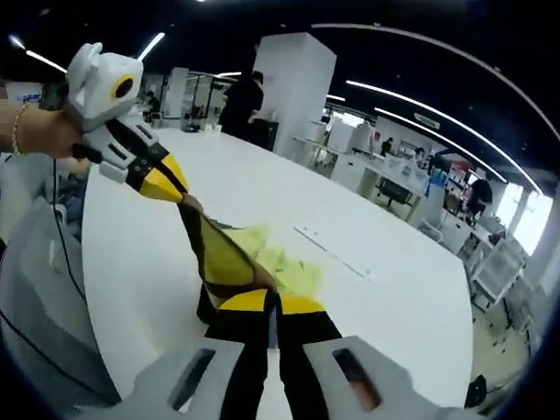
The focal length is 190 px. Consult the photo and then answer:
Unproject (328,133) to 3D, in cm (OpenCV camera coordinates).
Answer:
(67.4, -104.7, 246.8)

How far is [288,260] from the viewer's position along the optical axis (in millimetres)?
445

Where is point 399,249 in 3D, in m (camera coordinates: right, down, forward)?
(0.449, 0.151, 0.622)

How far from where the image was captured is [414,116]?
4.261 m

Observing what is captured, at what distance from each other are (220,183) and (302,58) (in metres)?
2.863

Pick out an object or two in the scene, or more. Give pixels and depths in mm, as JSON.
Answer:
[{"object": "white table", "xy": [258, 193], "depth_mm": 742}]

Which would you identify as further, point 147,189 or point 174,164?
point 174,164

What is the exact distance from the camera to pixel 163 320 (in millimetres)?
240

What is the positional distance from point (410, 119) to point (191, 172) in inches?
242.84

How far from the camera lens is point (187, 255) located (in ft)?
1.264

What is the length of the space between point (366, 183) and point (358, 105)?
4.230m

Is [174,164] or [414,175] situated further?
[414,175]

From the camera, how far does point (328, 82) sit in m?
3.008

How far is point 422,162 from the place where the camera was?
435.5 cm

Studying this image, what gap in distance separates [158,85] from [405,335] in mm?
6573

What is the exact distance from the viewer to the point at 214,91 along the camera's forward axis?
4.678 metres

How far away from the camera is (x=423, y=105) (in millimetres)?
3259

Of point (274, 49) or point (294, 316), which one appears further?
point (274, 49)
